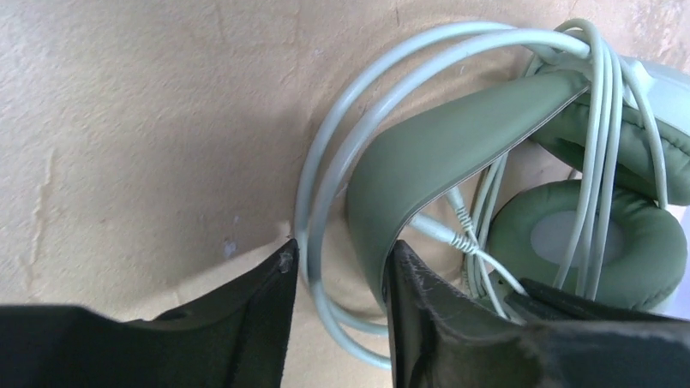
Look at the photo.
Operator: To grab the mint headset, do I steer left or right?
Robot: Right, judging by the image.
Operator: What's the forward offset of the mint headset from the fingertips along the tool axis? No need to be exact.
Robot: 5 centimetres or so.
